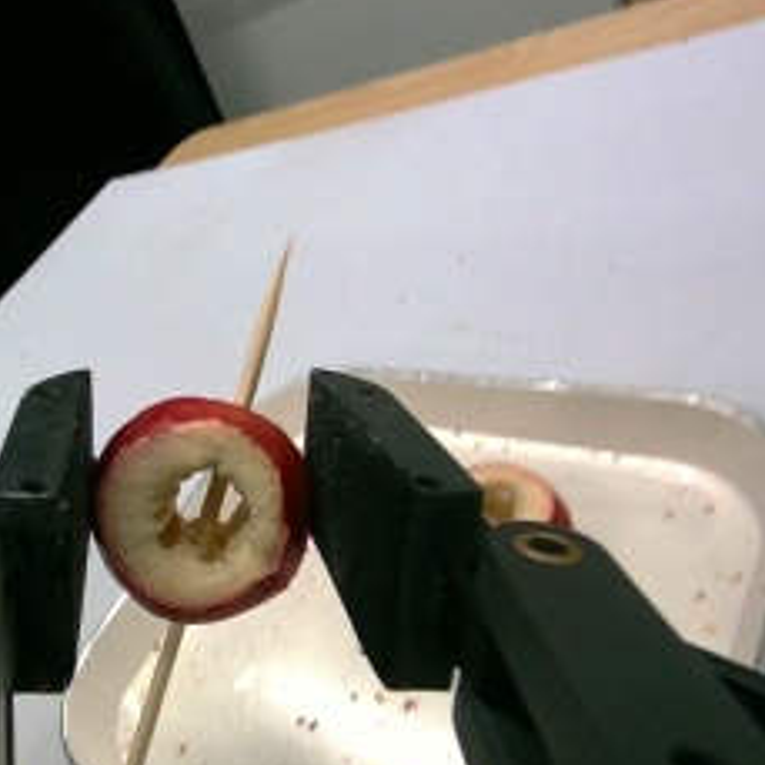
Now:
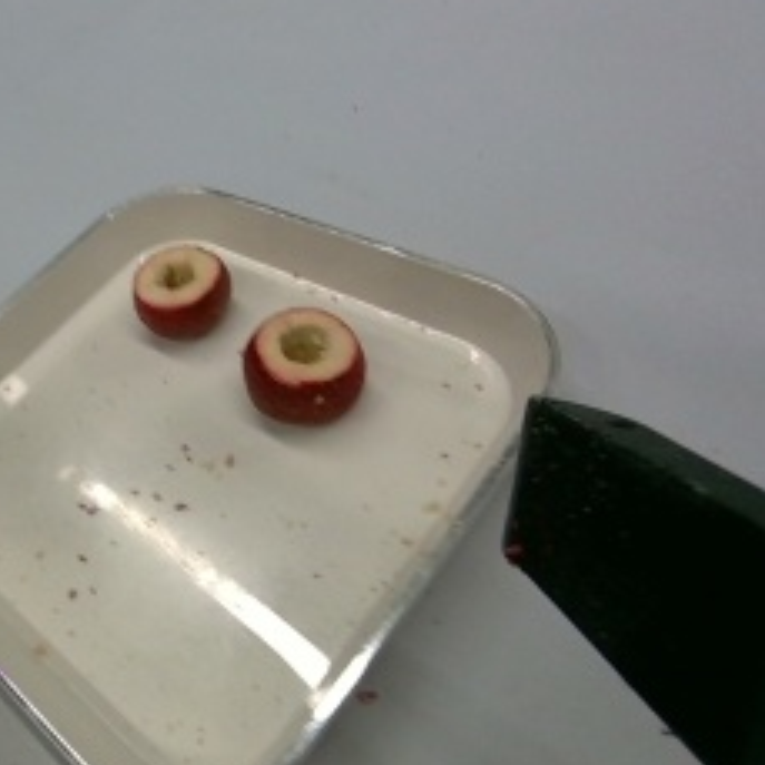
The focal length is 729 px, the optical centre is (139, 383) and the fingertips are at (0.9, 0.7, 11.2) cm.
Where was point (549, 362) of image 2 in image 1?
out of view
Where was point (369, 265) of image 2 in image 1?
[533, 406]
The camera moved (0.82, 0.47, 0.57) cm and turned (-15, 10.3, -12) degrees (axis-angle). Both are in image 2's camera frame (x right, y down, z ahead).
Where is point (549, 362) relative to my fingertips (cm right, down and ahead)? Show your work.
In image 1: out of view, so can't triangulate
Depth ≈ 16.4 cm
Right of the camera = (x − centre x) × depth ÷ focal length = (549 − 139) × 16.4 ÷ 729 = 9.2 cm
Down from the camera = (y − centre y) × depth ÷ focal length = (362 − 383) × 16.4 ÷ 729 = -0.5 cm
From the fingertips = (right, down, depth) − fingertips = (9.2, -0.5, 16.4) − (0.9, 0.7, 11.2) = (8.3, -1.2, 5.2) cm
Between the fingers? no
